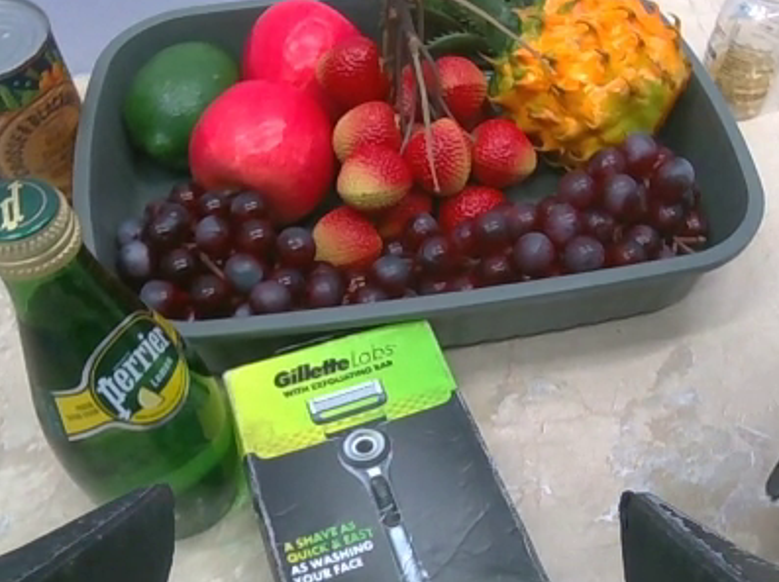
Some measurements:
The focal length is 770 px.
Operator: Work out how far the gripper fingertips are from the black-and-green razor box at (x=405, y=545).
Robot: ~6.3 inches
